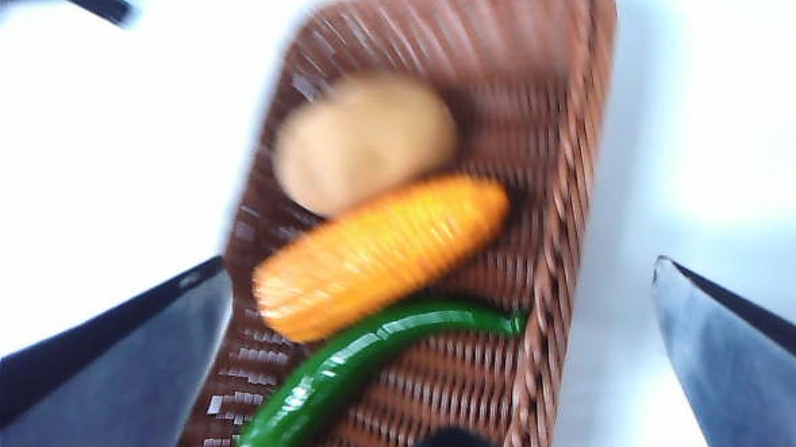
I need to know whether the tan potato is less than 30cm from the hand's fingertips.
A: No
B: Yes
B
how much to nudge the hand left or right for the orange corn
A: 2.8cm right
B: 2.8cm left
B
With 30cm more along my pointing direction, would I still be short of the orange corn?
A: No
B: Yes
A
